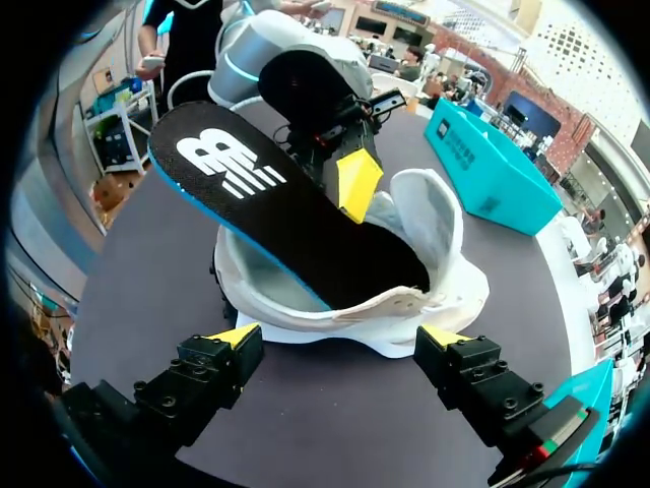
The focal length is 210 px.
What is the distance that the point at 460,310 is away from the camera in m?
0.18

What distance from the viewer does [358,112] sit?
0.14 meters

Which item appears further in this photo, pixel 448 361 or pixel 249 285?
pixel 249 285

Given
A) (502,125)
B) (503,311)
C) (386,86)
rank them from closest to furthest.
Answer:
1. (503,311)
2. (386,86)
3. (502,125)

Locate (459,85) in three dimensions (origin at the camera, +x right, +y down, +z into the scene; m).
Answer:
(2.739, -3.757, 3.234)

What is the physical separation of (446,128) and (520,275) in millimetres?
400

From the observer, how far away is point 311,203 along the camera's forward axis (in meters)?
0.11

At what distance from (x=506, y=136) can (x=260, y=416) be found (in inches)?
36.01

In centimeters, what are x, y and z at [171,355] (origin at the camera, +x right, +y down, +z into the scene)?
(-17.3, 10.8, 14.7)

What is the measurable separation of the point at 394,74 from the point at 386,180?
2.33 meters

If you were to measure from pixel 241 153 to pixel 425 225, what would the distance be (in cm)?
11.9

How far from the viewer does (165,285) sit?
184 millimetres

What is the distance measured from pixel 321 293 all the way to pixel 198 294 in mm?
172

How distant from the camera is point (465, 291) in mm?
181

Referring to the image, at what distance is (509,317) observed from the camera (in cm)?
25.8

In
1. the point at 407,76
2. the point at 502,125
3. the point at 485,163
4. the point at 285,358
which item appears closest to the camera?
the point at 285,358

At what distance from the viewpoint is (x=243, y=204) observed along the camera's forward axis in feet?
0.26

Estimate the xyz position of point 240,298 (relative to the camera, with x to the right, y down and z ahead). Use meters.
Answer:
(-0.066, 0.032, 0.128)

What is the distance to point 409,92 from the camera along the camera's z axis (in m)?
1.31

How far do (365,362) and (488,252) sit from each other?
0.30m

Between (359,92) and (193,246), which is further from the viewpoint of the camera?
(193,246)

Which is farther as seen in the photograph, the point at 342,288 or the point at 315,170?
the point at 315,170

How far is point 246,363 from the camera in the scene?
82 mm
